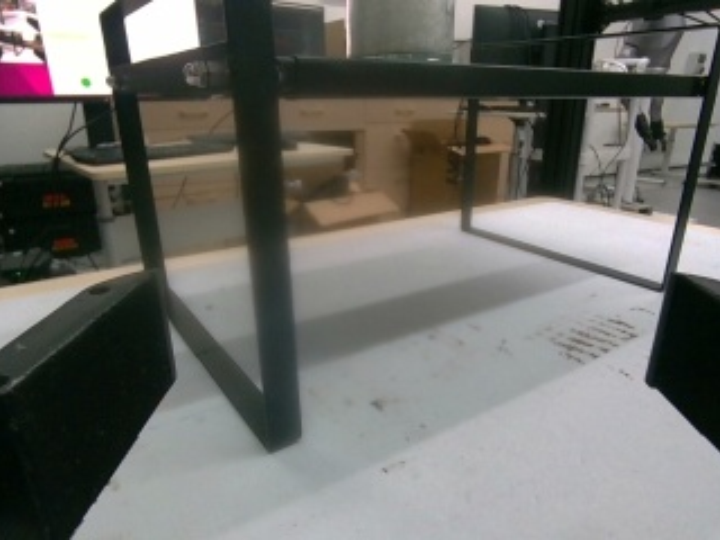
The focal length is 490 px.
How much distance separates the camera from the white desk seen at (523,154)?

Approx. 262.3cm.

